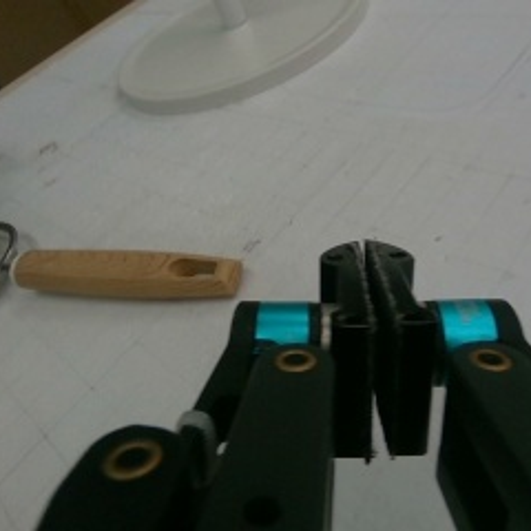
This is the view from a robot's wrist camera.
Range to the wooden handle seen at (98, 273)? Give it in inches. around 8.5in
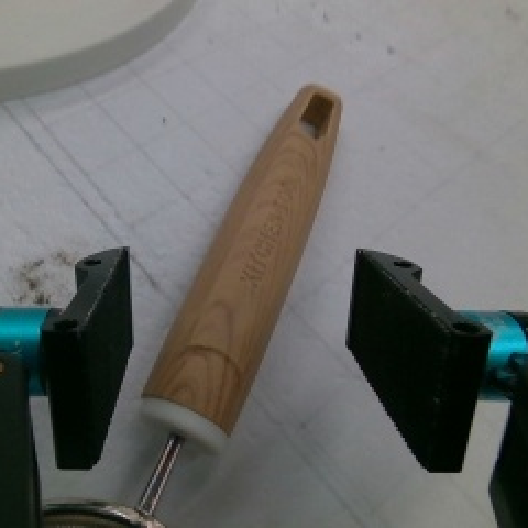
Range to the wooden handle? Give it in inches. around 4.1in
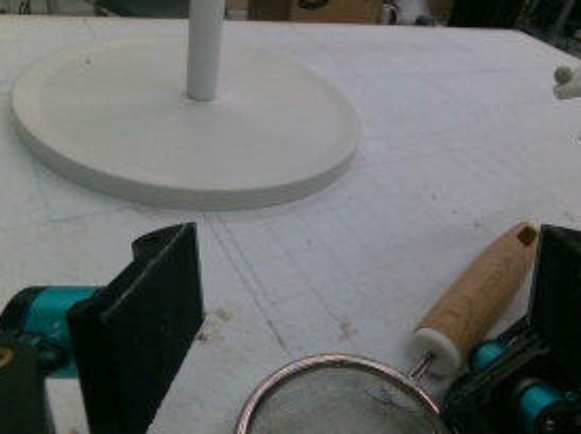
Range to the handle? Give it in inches. around 7.0in
